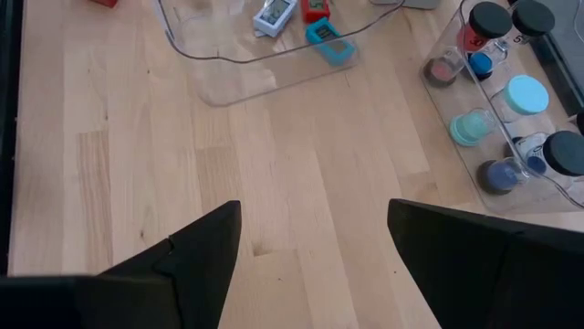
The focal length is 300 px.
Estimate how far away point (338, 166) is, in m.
0.362
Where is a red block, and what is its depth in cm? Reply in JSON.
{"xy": [311, 16], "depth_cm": 41.1}
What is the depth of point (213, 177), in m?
0.339
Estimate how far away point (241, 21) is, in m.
0.410
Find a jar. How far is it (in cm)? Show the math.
Location: (522, 100)
Endpoints: (510, 80), (528, 116)
Apparent span = √((528 − 510)² + (116 − 80)²) = 40 px
True span ≈ 4.1 cm
Depth = focal length × true span ÷ apparent span = 300 × 4.1 ÷ 40 = 30.8 cm
